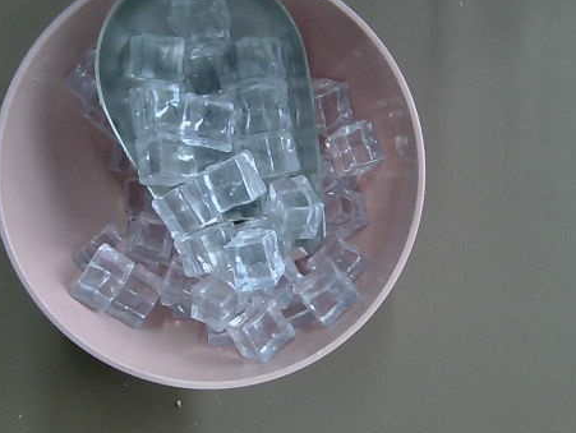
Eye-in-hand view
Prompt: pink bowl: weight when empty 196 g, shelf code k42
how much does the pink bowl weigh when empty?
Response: 196 g

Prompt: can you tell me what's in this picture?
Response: a pink bowl on a grey-brown surface holds clear ice-like cubes and a greyish scoop loaded with more of them.

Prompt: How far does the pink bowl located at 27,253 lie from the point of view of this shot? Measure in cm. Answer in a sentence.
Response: Seen from the camera, the pink bowl located at 27,253 lies at a depth of 27.9 centimetres.

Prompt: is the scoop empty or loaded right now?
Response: loaded with clear cubes

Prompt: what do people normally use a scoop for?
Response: it's used to pick up and move loose stuff like ice.

